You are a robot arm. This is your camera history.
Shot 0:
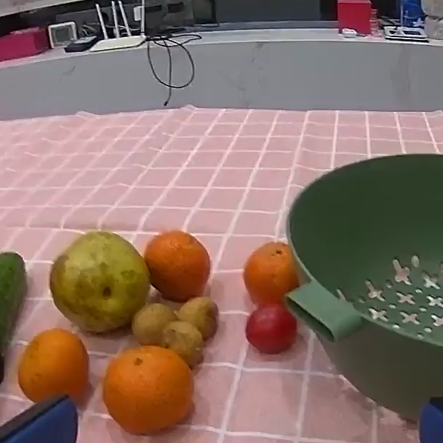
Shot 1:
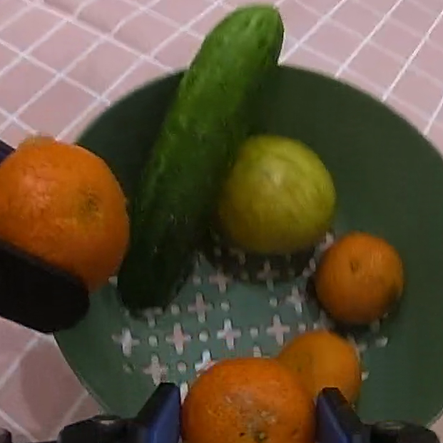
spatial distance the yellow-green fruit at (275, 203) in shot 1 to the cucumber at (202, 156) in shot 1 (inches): 1.7
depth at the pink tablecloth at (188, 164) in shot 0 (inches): 22.1
